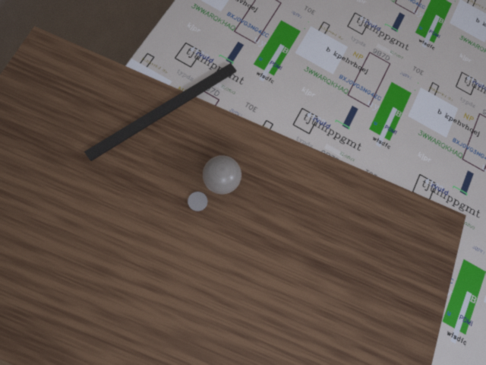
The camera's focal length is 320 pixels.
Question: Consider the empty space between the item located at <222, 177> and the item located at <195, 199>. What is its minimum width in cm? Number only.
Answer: 1.2

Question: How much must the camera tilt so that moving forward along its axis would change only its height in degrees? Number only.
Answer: 14

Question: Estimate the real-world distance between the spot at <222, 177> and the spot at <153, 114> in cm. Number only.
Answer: 12.2

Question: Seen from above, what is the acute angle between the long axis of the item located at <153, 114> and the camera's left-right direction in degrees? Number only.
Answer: 37

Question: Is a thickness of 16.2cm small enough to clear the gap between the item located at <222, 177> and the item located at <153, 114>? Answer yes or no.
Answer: no

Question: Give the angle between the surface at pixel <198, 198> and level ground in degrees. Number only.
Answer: 0

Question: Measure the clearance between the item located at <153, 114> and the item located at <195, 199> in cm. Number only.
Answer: 9.6

